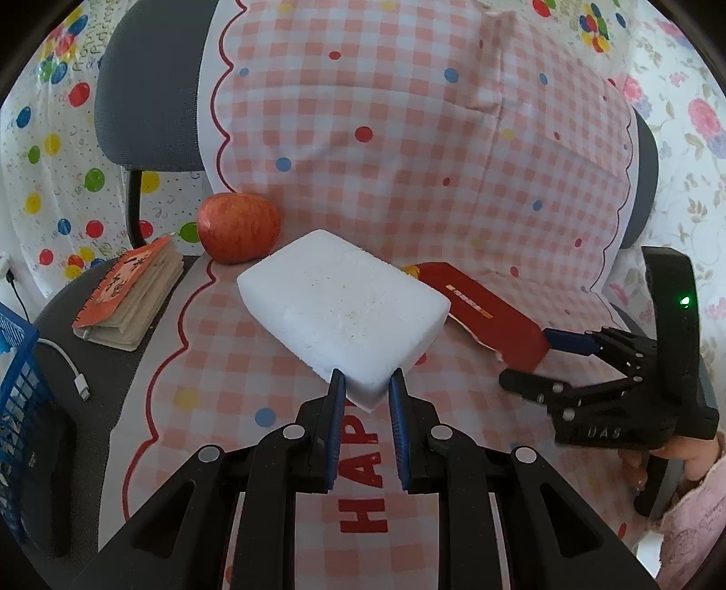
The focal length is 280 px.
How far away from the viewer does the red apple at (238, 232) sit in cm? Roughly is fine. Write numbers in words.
Twenty-two centimetres

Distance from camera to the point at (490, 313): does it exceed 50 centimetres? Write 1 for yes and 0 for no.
0

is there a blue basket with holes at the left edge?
yes, part of a blue basket with holes shows at the left edge.

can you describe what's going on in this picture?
a black gripper reaches in from the bottom over a pink and white checked cloth draped on dark grey seating, with a white block at its tips. a round reddish fruit, a worn book or notebook and a flat red item are around it, and a hand on the right is holding another black gripper. patterned curtains with dots and flowers hang behind.

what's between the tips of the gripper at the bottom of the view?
a white block

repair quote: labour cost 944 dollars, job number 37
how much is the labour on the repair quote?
the labour cost is 944 dollars.

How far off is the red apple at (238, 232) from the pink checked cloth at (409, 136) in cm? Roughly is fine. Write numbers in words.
Seventeen centimetres

